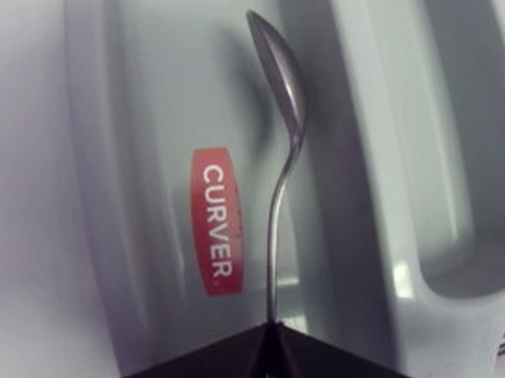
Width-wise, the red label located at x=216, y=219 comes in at 15 mm.
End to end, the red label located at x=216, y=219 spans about 44 mm.
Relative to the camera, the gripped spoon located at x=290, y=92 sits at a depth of 110 mm.
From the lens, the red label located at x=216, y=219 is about 126 mm away.
